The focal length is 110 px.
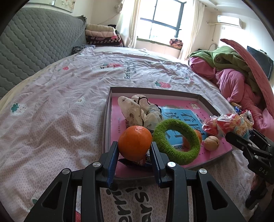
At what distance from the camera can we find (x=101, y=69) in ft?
1.338

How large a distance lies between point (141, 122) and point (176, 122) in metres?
0.056

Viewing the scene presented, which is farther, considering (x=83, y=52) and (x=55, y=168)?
(x=83, y=52)

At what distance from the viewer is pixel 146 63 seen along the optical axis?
0.593 m

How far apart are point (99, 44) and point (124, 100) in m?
1.769

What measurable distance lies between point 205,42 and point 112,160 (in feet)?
12.157

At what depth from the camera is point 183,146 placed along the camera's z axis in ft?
0.579

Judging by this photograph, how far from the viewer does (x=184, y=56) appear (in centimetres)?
230.2

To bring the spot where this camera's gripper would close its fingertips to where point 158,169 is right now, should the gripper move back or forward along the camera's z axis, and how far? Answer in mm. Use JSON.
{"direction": "back", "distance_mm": 57}

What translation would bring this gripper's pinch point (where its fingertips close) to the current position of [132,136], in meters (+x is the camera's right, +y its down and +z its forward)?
(-0.002, -0.016, -0.028)

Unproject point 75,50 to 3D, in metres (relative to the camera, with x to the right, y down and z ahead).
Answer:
(-0.654, -0.728, 0.847)

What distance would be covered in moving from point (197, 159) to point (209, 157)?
0.115ft

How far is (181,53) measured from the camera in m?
2.363

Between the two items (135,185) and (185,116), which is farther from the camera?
(185,116)

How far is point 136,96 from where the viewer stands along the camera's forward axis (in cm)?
19.6

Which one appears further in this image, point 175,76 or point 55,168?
point 175,76

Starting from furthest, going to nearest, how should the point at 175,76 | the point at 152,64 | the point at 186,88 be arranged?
the point at 152,64
the point at 175,76
the point at 186,88

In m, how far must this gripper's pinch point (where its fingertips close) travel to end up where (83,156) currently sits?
0.084

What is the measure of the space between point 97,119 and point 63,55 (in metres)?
0.981

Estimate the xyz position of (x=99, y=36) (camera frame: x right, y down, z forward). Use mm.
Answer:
(-562, -1286, 1256)

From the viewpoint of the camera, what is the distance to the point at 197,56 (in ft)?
2.515

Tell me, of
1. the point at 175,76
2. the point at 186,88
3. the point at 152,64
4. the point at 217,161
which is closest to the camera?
the point at 217,161

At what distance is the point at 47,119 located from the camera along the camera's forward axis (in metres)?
0.168

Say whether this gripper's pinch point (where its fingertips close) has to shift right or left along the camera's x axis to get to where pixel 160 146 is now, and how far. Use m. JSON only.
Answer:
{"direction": "right", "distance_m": 0.032}

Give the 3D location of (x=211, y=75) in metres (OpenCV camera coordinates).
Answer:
(0.649, -0.359, 0.674)

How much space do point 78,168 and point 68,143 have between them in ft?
0.179

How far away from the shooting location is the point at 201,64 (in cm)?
72.0
